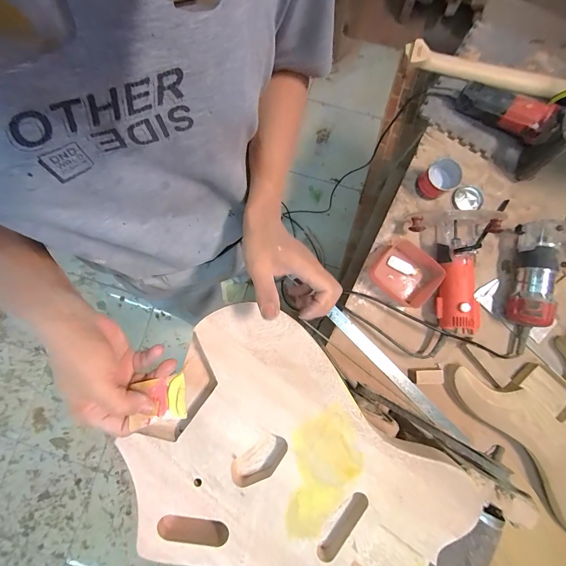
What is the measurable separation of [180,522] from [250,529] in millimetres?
86

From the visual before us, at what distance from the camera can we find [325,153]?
1.406 meters

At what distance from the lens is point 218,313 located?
0.350 m

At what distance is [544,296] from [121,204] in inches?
29.87

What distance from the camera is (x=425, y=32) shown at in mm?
1371

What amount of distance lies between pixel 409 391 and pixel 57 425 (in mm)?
1509

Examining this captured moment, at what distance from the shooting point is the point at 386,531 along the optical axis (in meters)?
0.343

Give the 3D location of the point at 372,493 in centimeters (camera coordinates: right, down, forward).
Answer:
(10.0, 23.5, 32.7)

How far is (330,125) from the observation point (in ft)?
4.728

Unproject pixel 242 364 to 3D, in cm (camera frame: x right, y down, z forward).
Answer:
(-4.7, 9.5, 34.0)

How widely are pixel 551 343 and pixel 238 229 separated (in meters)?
0.729

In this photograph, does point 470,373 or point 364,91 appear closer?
point 470,373

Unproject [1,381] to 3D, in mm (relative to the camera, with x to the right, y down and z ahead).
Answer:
(-1276, 444, 1299)

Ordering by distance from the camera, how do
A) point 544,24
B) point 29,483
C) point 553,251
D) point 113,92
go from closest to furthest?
point 113,92 → point 553,251 → point 544,24 → point 29,483

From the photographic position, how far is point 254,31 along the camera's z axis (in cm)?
21.3

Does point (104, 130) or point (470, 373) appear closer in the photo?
point (104, 130)

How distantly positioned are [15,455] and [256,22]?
1821 millimetres

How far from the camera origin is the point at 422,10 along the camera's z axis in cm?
125.8

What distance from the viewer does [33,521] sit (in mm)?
1226

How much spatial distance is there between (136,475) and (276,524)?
0.541ft

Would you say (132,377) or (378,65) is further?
(378,65)

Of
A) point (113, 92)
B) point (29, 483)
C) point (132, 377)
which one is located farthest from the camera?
point (29, 483)

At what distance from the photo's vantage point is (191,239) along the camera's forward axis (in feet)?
1.193
